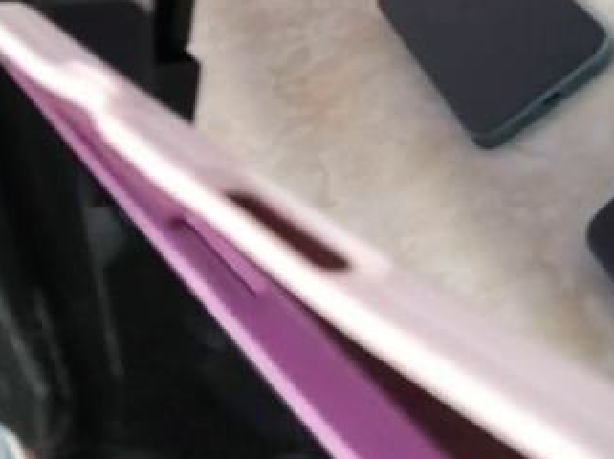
farther item, the point at (280, 249) vs the point at (37, 73) ... the point at (37, 73)
distance from the point at (280, 249) to the point at (421, 255) ... 298 mm
depth margin the point at (421, 255) over the point at (31, 393) ... 258 mm
distance camera to the point at (115, 88) ... 119 mm
the point at (0, 287)–the point at (37, 73) distance ... 31 mm
the point at (0, 287) camera range ... 133 mm
camera range to the point at (266, 247) ... 93 mm
